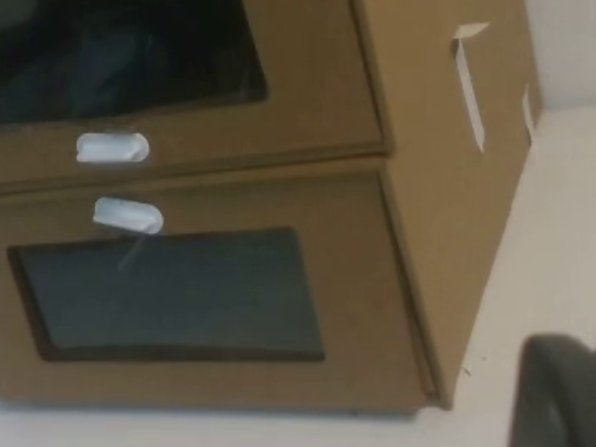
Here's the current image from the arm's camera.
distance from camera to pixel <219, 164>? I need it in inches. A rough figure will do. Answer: 18 in
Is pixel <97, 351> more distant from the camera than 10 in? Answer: Yes
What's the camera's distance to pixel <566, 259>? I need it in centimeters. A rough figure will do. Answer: 60 cm
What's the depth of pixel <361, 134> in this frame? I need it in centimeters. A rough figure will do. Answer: 44 cm
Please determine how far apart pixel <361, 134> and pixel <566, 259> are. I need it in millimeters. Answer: 217 mm
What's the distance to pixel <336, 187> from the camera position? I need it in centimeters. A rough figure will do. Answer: 45 cm
